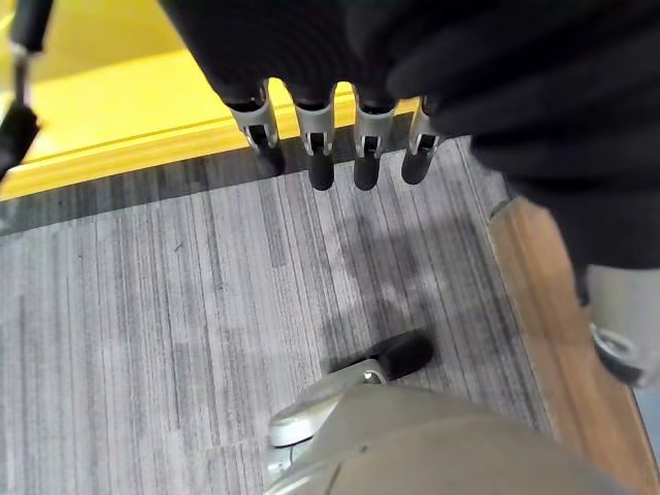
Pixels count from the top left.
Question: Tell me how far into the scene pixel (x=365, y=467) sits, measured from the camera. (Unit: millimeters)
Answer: Close to 137 mm.

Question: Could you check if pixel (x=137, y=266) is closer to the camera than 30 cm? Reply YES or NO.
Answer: NO

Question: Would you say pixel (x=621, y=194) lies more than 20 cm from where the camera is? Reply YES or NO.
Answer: NO

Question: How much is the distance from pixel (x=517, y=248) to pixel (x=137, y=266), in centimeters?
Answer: Best guess: 70.5 cm.

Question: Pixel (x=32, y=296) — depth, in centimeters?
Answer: It's 62.9 cm away.

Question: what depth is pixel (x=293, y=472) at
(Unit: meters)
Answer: Approximately 0.159 m.

